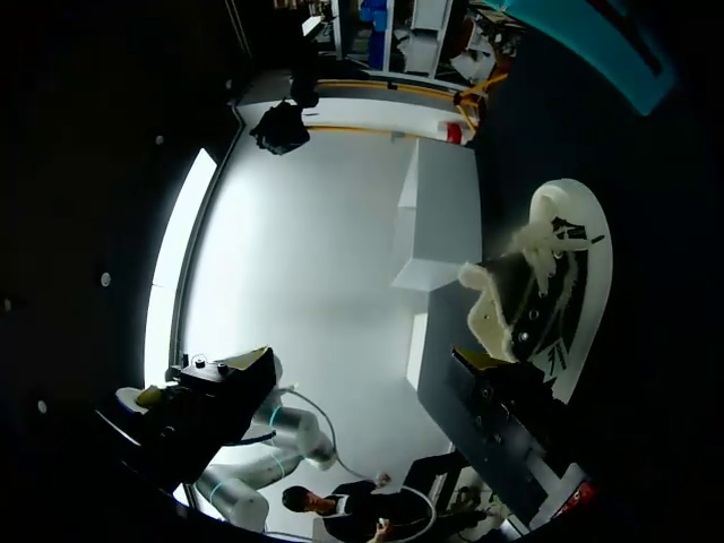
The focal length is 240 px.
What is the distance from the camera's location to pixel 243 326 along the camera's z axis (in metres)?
1.596

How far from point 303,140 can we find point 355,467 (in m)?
2.371

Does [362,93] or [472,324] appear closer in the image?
[472,324]

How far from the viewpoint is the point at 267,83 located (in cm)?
188.8

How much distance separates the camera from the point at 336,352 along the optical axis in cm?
157.8

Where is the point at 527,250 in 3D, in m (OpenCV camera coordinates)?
(0.134, -0.015, 0.162)

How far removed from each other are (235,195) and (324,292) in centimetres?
119.4

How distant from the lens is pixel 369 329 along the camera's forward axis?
63.48 inches

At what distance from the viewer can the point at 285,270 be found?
1.683 metres

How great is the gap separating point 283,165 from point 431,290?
1.758 m

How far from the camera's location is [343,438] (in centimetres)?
144.7

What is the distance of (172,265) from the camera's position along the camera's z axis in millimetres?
1375

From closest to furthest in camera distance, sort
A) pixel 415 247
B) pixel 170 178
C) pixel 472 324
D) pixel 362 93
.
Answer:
1. pixel 472 324
2. pixel 415 247
3. pixel 170 178
4. pixel 362 93

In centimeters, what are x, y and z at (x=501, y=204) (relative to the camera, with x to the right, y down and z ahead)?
(23.9, -11.2, 35.3)

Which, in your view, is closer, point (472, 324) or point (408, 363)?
point (472, 324)

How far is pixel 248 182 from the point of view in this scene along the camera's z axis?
6.096 ft

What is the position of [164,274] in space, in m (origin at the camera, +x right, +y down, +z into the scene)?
(-1.447, 0.040, 1.294)

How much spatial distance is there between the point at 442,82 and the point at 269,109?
160.4cm

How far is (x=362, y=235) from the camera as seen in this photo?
5.688ft

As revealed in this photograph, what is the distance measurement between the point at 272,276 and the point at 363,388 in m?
1.046

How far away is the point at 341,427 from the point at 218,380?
1.799 meters

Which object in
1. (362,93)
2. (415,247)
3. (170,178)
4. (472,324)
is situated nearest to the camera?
(472,324)
